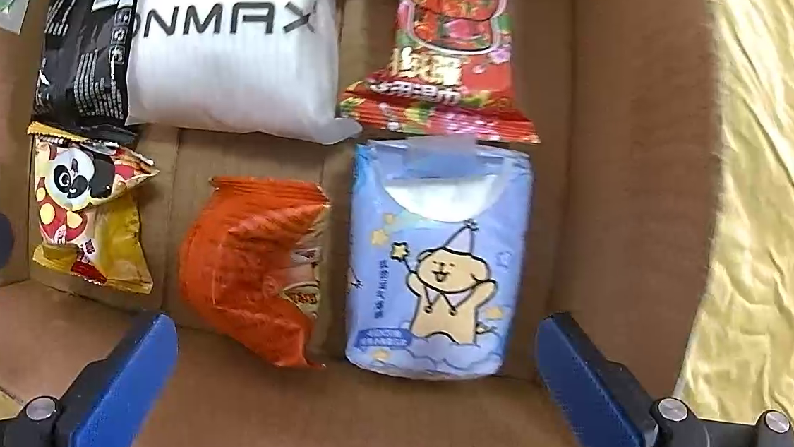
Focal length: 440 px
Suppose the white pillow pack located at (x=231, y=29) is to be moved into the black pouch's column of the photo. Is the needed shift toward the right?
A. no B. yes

A. no

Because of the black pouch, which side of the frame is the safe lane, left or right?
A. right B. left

A. right

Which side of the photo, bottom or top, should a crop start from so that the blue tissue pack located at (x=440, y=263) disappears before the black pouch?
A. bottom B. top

A. bottom

